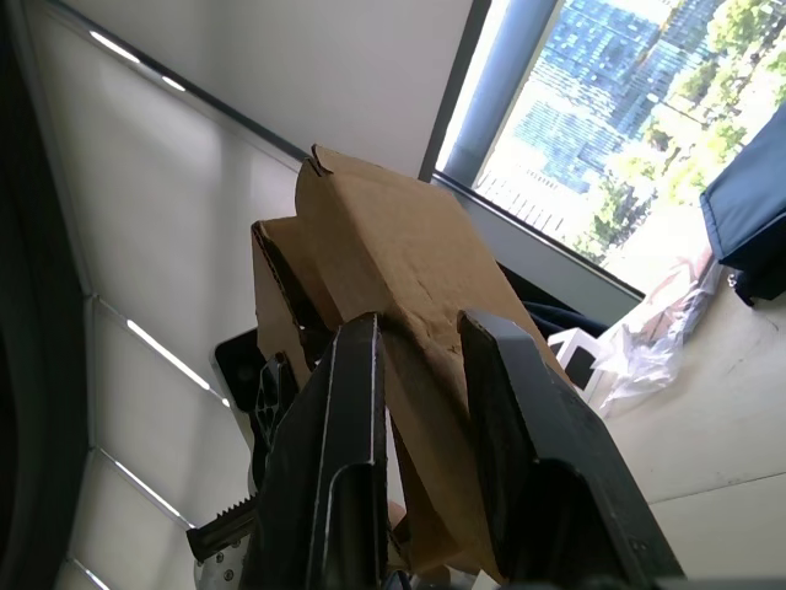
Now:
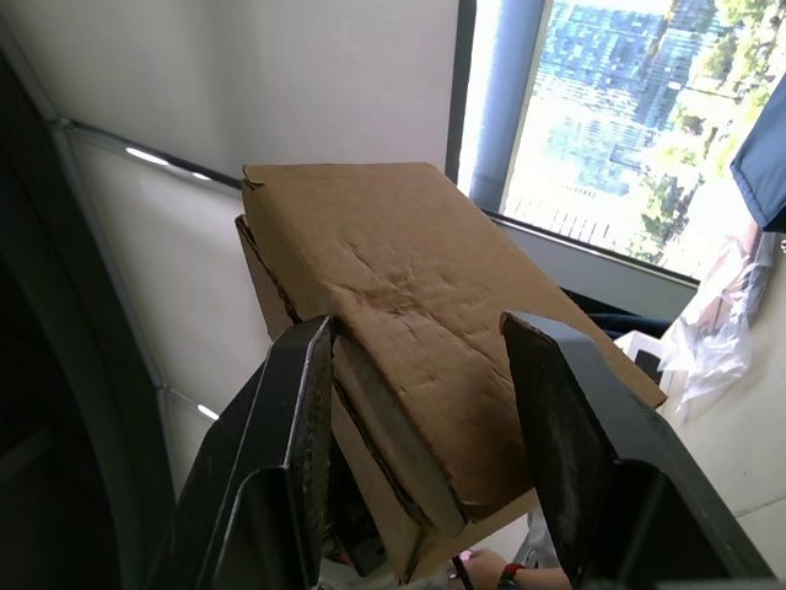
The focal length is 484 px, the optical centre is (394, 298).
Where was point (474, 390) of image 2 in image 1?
moved
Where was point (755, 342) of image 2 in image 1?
[685, 359]
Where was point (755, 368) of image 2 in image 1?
[680, 381]
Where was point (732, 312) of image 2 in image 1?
[671, 329]
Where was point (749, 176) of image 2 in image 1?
[716, 209]
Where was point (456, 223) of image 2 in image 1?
moved
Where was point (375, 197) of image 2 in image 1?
moved
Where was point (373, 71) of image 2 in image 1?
[380, 16]
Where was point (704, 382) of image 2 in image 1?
[631, 386]
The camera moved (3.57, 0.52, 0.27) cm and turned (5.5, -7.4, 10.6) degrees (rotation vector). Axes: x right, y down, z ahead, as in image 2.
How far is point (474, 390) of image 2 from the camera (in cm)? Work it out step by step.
Match in image 1: it moved, so can't triangulate
Depth ≈ 9.9 cm
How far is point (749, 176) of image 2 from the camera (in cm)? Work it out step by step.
Match in image 1: (716, 209)
Lens distortion: too large to triangulate
Depth ≈ 42.0 cm
